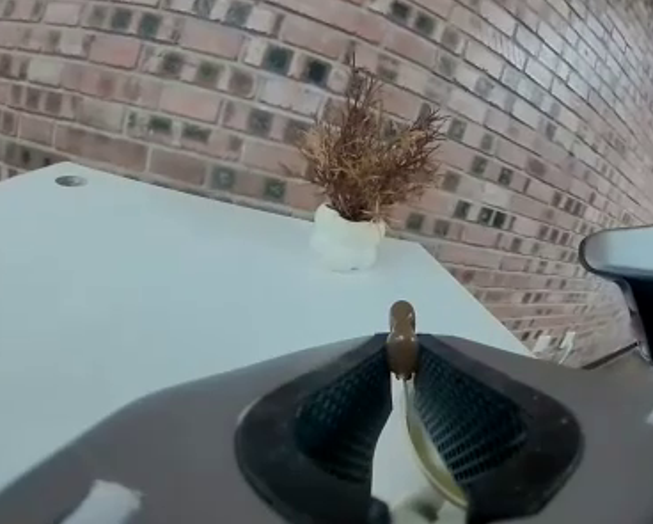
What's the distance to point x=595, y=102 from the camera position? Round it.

~48 cm

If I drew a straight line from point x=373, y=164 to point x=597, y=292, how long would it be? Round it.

~143 cm

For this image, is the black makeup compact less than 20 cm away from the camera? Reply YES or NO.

No black makeup compact in this image

